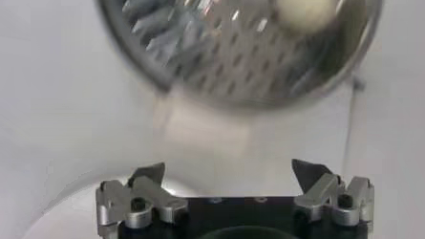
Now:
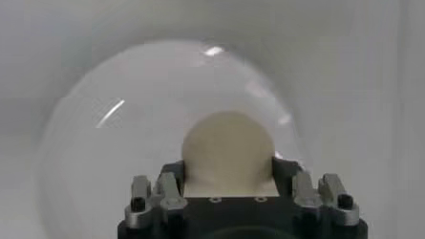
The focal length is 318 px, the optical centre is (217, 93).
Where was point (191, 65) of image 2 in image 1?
hidden
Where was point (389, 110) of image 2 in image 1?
hidden
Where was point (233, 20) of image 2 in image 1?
[194, 150]
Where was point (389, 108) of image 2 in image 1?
hidden
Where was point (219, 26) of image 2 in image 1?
[181, 155]
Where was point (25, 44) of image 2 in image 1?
[7, 167]
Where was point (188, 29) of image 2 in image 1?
[153, 157]
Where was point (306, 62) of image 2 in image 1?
[256, 189]
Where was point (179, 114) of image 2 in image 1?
hidden
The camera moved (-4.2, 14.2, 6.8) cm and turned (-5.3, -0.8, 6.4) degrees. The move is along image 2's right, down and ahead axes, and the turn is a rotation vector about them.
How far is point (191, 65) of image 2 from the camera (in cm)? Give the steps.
Same point in image 1: hidden, so can't triangulate
Depth by eye ≈ 38.1 cm
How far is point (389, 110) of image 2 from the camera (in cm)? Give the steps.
Same point in image 1: hidden, so can't triangulate
Depth by eye ≈ 49.5 cm
